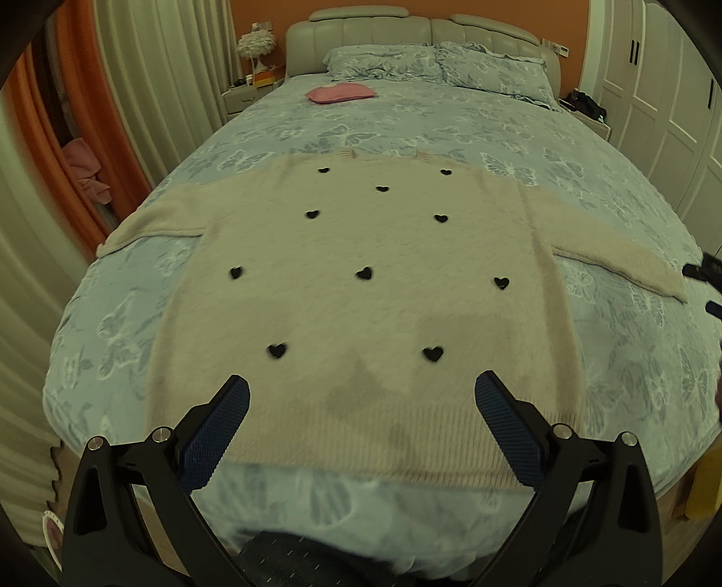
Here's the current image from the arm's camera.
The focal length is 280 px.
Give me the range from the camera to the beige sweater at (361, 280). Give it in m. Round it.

0.32

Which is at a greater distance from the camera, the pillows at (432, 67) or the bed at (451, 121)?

pillows

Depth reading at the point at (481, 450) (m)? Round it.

0.20

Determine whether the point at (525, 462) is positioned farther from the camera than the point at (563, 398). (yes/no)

no

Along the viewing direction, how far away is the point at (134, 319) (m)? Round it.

0.30

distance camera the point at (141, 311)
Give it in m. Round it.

0.30

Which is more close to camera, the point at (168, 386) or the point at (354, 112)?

point at (168, 386)

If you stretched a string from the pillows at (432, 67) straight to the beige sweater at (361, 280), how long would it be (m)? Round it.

1.38

